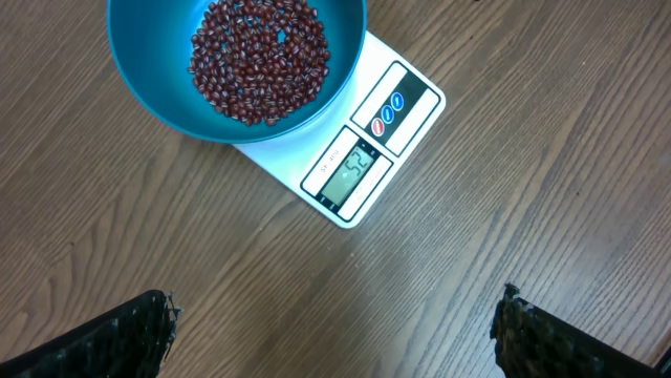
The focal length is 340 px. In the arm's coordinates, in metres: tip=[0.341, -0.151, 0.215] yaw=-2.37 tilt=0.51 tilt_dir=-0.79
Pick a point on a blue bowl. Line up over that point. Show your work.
Blue bowl: pixel (152, 25)
Going straight down, the gripper lands at: (336, 239)
Gap right in the image ~ -0.139 m
Gap up in the image ~ 0.163 m
Image right, in the arm's axes = (cos(yaw), sin(yaw)) = (cos(-2.37), sin(-2.37)) = (-0.717, -0.697)
Image up, in the arm's axes = (-sin(yaw), cos(yaw)) = (0.697, -0.717)
Move = gap right * image right + gap up * image up = -0.139 * (-0.717, -0.697) + 0.163 * (0.697, -0.717) = (0.213, -0.020) m
New position = tip + move = (0.341, -0.151) + (0.213, -0.020) = (0.554, -0.171) m
Length of the move = sqrt(0.213**2 + (-0.020)**2) = 0.214 m
Lined up to begin with (within 0.02 m)? 0.214 >= 0.02, so no
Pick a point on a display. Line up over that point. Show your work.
Display: pixel (354, 167)
Going straight down, the gripper lands at: (336, 239)
Gap right in the image ~ 0.015 m
Gap up in the image ~ 0.065 m
Image right, in the arm's axes = (cos(yaw), sin(yaw)) = (cos(-2.37), sin(-2.37)) = (-0.717, -0.697)
Image up, in the arm's axes = (-sin(yaw), cos(yaw)) = (0.697, -0.717)
Move = gap right * image right + gap up * image up = 0.015 * (-0.717, -0.697) + 0.065 * (0.697, -0.717) = (0.035, -0.057) m
New position = tip + move = (0.341, -0.151) + (0.035, -0.057) = (0.376, -0.208) m
Length of the move = sqrt(0.035**2 + (-0.057)**2) = 0.067 m
Lined up to begin with (within 0.02 m)? 0.067 >= 0.02, so no
